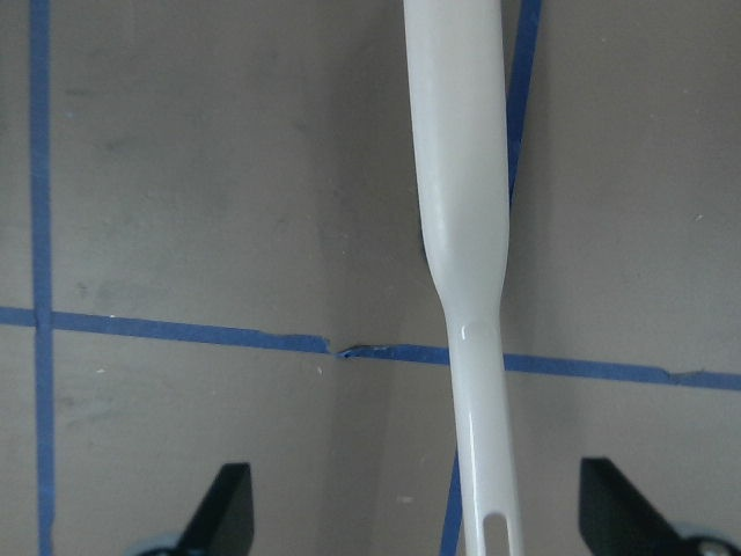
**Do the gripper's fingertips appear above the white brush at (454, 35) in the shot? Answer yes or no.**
No.

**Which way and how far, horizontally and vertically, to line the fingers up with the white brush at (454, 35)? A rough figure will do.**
Right: 2 cm / up: 15 cm.

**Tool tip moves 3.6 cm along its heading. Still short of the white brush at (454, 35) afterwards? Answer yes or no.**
Yes.

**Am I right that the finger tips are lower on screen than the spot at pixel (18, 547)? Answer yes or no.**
No.

